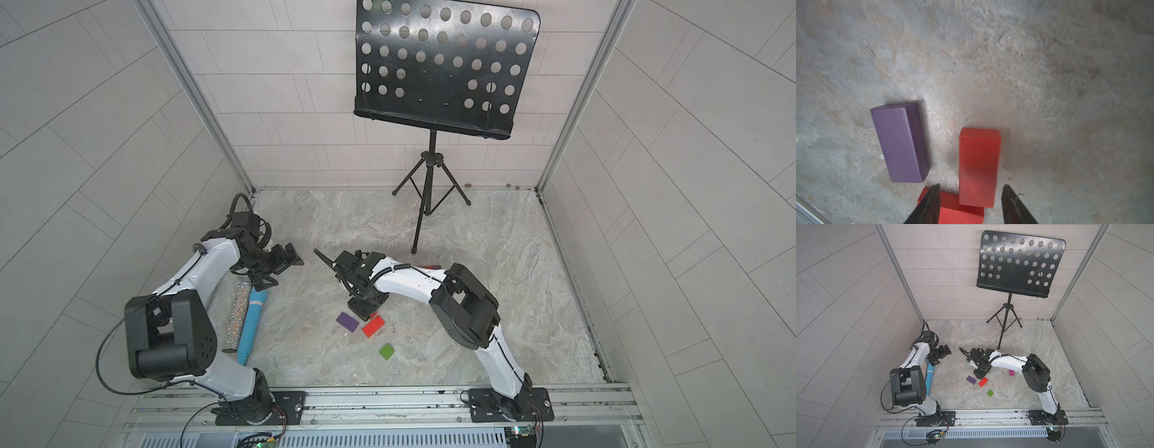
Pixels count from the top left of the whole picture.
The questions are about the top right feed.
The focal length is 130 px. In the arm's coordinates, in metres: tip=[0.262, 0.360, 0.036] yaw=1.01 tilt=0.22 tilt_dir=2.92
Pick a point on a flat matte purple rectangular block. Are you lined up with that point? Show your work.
Flat matte purple rectangular block: pixel (900, 143)
Where the gripper would land: (971, 183)
Gap right in the picture ~ -0.058 m
Gap up in the picture ~ 0.028 m
Picture right, in the arm's axes = (cos(yaw), sin(yaw)) = (cos(1.01), sin(1.01)) = (0.532, 0.847)
Picture up, in the arm's axes = (-sin(yaw), cos(yaw)) = (-0.847, 0.532)
Move = gap right * picture right + gap up * picture up = -0.058 * (0.532, 0.847) + 0.028 * (-0.847, 0.532) = (-0.055, -0.034) m
Target = tip + move = (0.262, 0.360) + (-0.055, -0.034) = (0.207, 0.326) m
Length of the move = sqrt((-0.055)**2 + (-0.034)**2) = 0.065 m
Lined up (within 0.02 m)? 0.065 >= 0.02, so no
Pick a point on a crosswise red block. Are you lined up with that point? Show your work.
Crosswise red block: pixel (962, 215)
Where the gripper would land: (971, 183)
Gap right in the picture ~ -0.009 m
Gap up in the picture ~ -0.037 m
Picture right, in the arm's axes = (cos(yaw), sin(yaw)) = (cos(1.01), sin(1.01)) = (0.532, 0.847)
Picture up, in the arm's axes = (-sin(yaw), cos(yaw)) = (-0.847, 0.532)
Move = gap right * picture right + gap up * picture up = -0.009 * (0.532, 0.847) + (-0.037) * (-0.847, 0.532) = (0.027, -0.027) m
Target = tip + move = (0.262, 0.360) + (0.027, -0.027) = (0.289, 0.333) m
Length of the move = sqrt(0.027**2 + (-0.027)**2) = 0.038 m
Lined up (within 0.02 m)? 0.038 >= 0.02, so no
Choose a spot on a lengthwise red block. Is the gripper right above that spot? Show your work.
Lengthwise red block: pixel (978, 155)
Where the gripper would land: (971, 183)
Gap right in the picture ~ 0.004 m
Gap up in the picture ~ 0.024 m
Picture right, in the arm's axes = (cos(yaw), sin(yaw)) = (cos(1.01), sin(1.01)) = (0.532, 0.847)
Picture up, in the arm's axes = (-sin(yaw), cos(yaw)) = (-0.847, 0.532)
Move = gap right * picture right + gap up * picture up = 0.004 * (0.532, 0.847) + 0.024 * (-0.847, 0.532) = (-0.018, 0.016) m
Target = tip + move = (0.262, 0.360) + (-0.018, 0.016) = (0.244, 0.376) m
Length of the move = sqrt((-0.018)**2 + 0.016**2) = 0.024 m
Lined up (within 0.02 m)? 0.024 >= 0.02, so no
